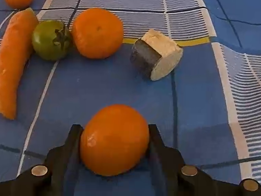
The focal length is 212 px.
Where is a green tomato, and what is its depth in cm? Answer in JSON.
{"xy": [51, 39], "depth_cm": 15.0}
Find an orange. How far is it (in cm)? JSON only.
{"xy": [114, 139], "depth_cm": 9.6}
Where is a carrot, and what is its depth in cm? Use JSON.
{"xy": [13, 60], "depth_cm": 14.6}
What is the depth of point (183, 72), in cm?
15.6
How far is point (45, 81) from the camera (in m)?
0.154
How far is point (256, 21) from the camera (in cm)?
20.0
